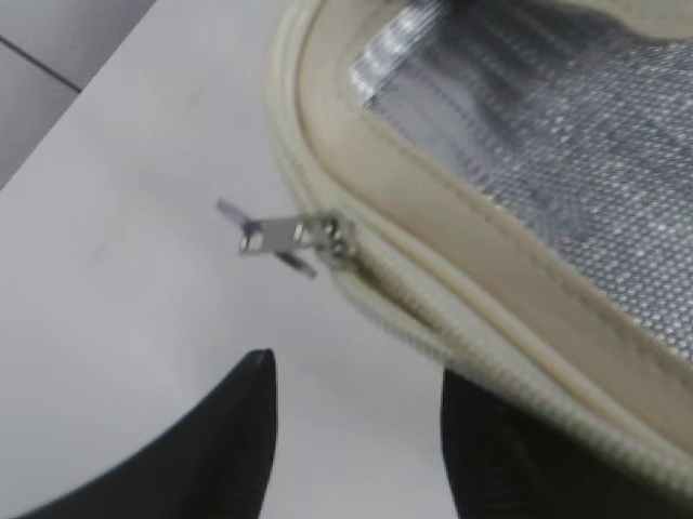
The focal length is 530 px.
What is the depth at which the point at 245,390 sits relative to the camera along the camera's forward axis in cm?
9.5

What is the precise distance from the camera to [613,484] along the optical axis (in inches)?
2.74

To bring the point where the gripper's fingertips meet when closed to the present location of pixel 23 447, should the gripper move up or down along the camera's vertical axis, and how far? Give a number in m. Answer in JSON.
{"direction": "down", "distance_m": 0.076}

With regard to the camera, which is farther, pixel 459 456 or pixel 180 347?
pixel 180 347

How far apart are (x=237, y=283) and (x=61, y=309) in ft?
0.381

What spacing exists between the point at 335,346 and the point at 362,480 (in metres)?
0.058

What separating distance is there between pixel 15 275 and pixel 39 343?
0.172 feet

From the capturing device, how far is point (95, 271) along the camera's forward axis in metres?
0.311

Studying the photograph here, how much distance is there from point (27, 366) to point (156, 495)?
29.2 centimetres

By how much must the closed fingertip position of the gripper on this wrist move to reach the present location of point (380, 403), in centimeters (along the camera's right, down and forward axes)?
(1.2, 3.5, 11.2)

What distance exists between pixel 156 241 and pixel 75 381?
0.087 meters

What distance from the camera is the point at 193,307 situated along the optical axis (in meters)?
0.281

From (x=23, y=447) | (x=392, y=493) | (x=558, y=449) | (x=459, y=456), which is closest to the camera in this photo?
(x=558, y=449)

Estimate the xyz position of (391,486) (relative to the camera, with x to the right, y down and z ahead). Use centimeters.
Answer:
(1.8, 10.1, 22.0)

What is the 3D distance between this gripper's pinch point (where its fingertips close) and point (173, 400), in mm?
179

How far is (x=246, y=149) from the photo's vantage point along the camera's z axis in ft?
0.981

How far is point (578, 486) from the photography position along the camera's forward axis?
0.069 m

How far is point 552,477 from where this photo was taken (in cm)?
7.1

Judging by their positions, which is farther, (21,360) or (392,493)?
(21,360)

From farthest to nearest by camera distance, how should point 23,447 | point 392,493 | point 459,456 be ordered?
point 23,447 → point 392,493 → point 459,456

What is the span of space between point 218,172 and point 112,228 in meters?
0.075

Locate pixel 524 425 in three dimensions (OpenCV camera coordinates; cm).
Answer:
(2.8, 2.9, 8.5)

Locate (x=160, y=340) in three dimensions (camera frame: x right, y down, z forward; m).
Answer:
(-0.098, 0.052, 0.281)

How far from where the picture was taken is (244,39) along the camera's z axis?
324 mm

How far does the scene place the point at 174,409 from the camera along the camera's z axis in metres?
0.267

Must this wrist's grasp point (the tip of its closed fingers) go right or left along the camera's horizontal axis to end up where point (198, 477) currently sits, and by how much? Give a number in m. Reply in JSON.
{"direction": "left", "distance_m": 0.022}
